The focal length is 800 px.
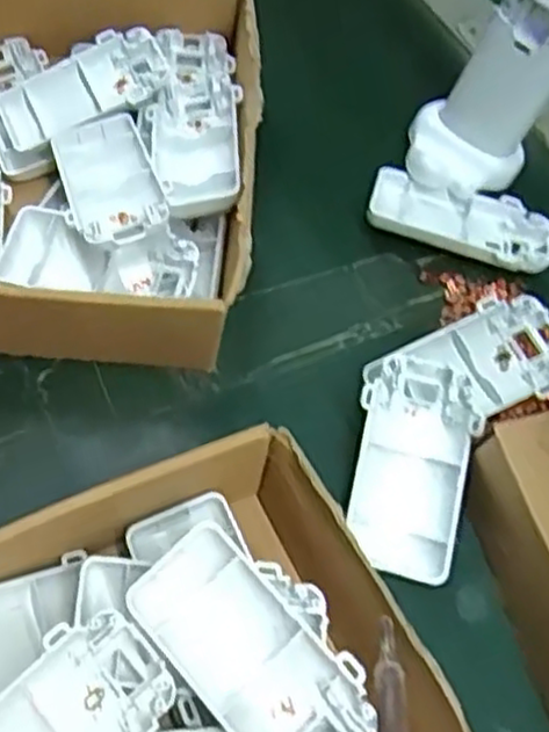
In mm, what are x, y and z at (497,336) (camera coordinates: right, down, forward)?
(106, -16, 416)

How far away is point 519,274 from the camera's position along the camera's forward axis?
0.437 metres

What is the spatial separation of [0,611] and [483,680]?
0.667 feet

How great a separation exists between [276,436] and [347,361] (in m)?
0.105

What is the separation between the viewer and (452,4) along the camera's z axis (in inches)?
20.42

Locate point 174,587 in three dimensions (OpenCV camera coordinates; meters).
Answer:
(-0.039, 0.083, 0.305)

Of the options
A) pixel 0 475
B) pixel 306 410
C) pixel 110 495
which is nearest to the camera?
pixel 110 495

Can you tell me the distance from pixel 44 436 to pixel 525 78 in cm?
29.8

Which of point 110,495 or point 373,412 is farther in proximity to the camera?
point 373,412

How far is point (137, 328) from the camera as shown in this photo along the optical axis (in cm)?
35.8

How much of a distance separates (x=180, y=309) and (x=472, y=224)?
0.649 ft

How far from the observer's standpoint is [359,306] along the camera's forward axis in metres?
0.431

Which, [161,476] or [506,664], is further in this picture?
[506,664]

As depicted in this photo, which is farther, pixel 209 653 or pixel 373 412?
pixel 373 412

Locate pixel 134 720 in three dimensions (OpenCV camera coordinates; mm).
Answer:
(-52, 128, 295)

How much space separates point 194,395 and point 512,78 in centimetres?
22.8

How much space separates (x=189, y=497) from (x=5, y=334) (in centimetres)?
11.8

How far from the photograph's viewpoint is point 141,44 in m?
0.425

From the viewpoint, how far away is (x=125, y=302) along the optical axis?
33.2 centimetres

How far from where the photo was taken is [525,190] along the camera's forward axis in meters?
0.459

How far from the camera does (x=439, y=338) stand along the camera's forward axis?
15.99 inches

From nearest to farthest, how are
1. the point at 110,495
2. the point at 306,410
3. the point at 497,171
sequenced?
the point at 110,495 < the point at 306,410 < the point at 497,171

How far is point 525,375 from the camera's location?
1.354 ft
